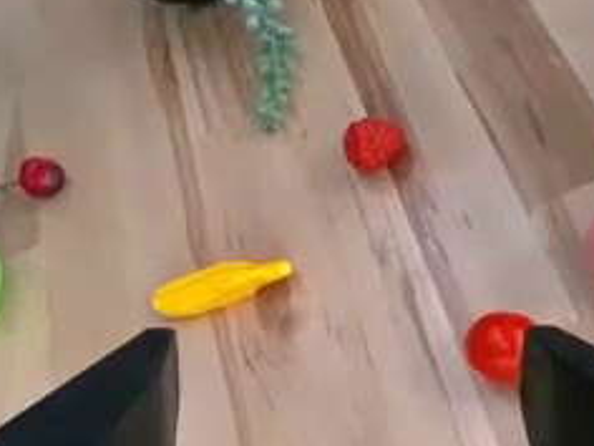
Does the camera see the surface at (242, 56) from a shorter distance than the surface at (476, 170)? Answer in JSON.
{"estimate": false}

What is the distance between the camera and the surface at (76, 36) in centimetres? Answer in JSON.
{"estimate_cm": 49.8}

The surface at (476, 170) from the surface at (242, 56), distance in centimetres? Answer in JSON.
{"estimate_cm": 15.1}

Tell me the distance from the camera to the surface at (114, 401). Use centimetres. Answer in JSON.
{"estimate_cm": 8.0}

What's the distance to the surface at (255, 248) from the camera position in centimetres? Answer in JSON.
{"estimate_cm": 36.5}

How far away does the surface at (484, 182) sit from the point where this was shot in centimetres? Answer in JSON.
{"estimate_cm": 33.5}

